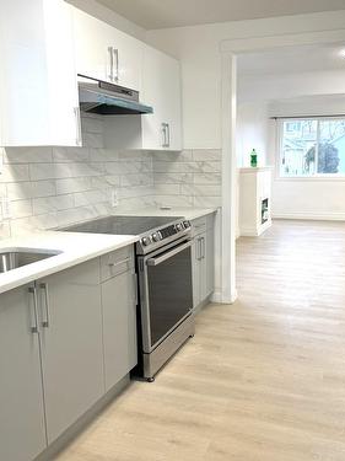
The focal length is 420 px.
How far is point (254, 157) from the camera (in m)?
7.523
